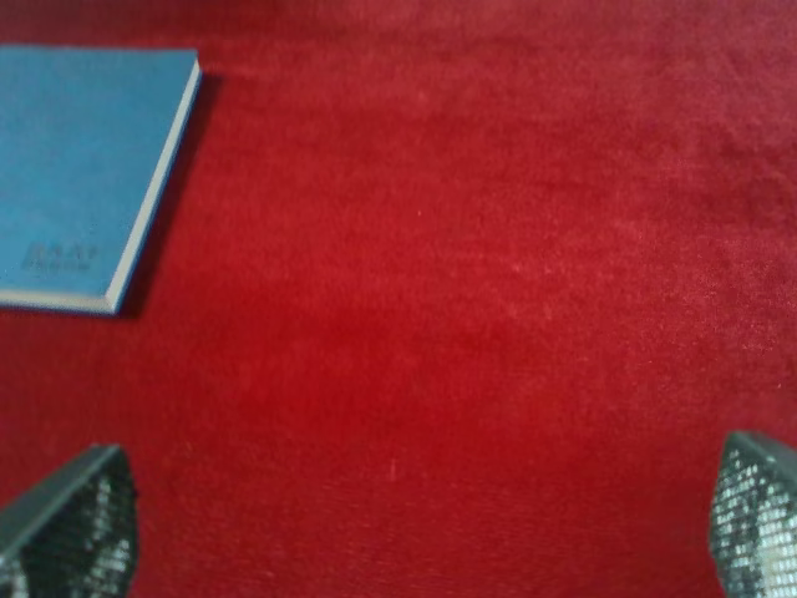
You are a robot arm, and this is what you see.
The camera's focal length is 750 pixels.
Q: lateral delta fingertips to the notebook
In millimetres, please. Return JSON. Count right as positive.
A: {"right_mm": -198}
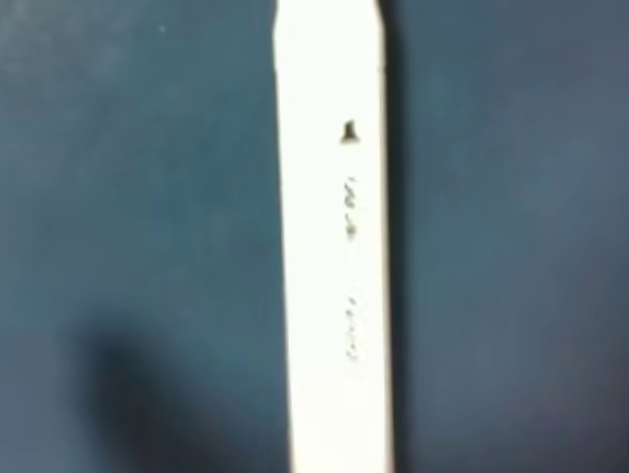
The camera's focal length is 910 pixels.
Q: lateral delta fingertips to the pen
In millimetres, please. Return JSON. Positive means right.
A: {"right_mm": 8}
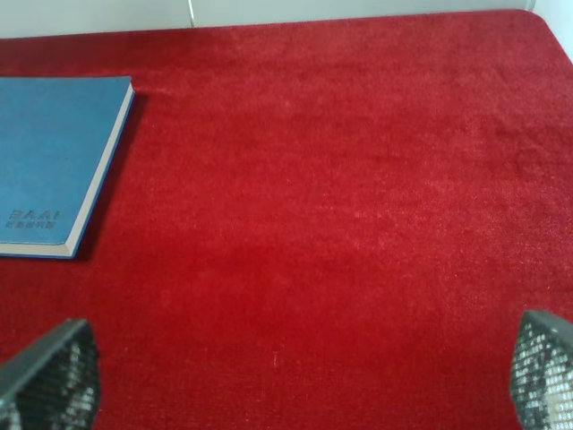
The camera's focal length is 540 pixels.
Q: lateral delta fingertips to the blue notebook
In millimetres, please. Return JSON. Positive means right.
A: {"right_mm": -204}
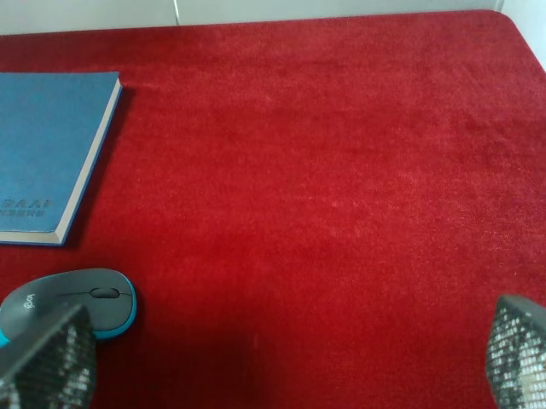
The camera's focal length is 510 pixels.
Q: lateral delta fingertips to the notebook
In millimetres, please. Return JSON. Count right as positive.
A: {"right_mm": -204}
